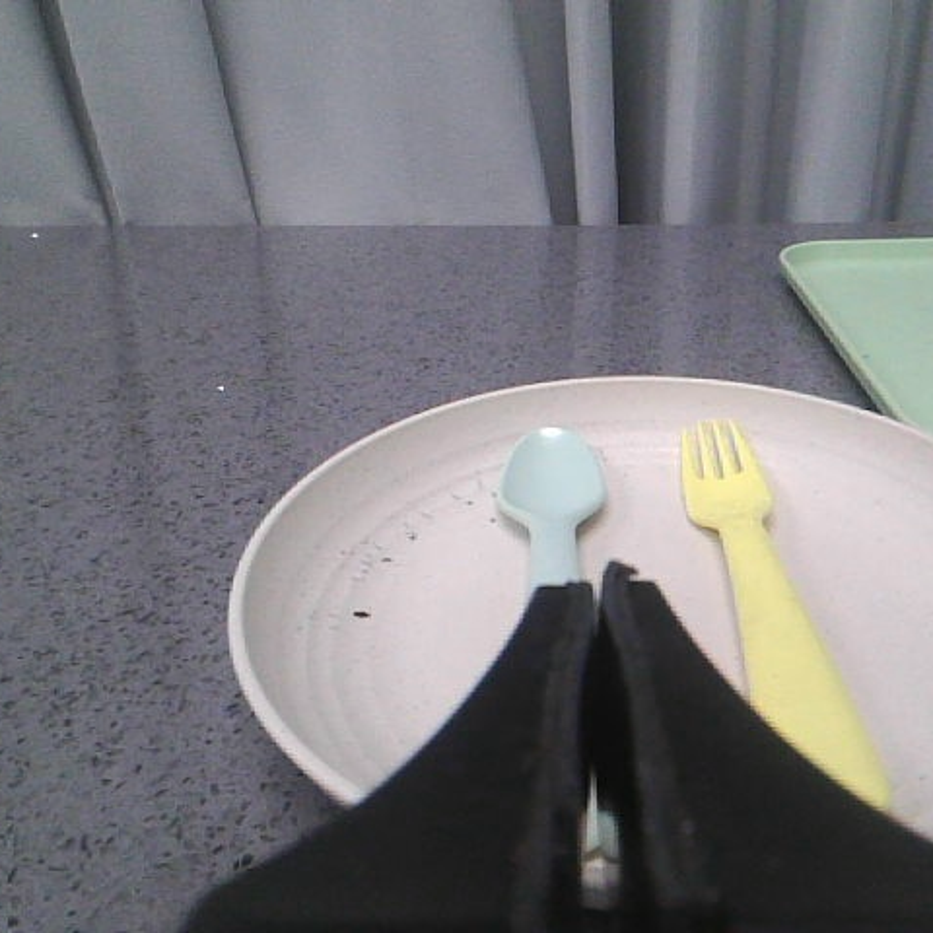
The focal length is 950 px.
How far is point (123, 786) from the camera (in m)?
0.20
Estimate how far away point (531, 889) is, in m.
0.06
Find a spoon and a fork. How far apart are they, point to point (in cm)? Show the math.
Spoon: at (551, 490), depth ≈ 29.0 cm
Fork: at (797, 691), depth ≈ 20.7 cm
Offset in the image plane ≈ 6.8 cm
Depth offset = 29.0 − 20.7 = 8.3 cm
Straight-line distance = √(offset in the image plane² + depth offset²) = √(6.8² + 8.3²) = 10.7 cm
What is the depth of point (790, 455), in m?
0.31
